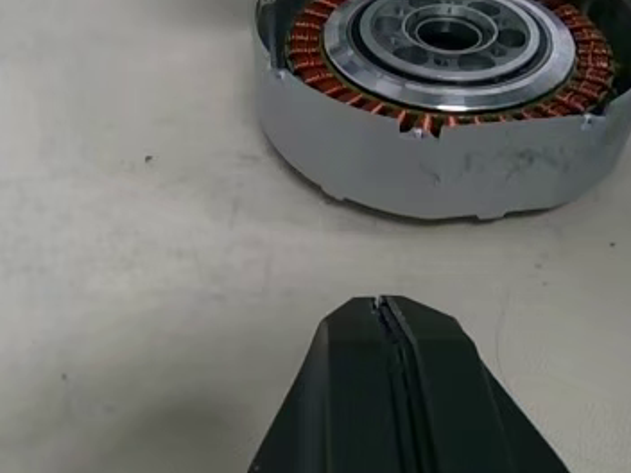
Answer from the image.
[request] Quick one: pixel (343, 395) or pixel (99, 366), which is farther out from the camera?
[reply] Pixel (99, 366) is deeper.
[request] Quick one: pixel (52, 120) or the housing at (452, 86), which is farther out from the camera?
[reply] Pixel (52, 120) is deeper.
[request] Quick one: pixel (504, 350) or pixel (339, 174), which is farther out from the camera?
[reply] Pixel (339, 174) is deeper.
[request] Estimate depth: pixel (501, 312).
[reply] I'd say 14.1 cm.
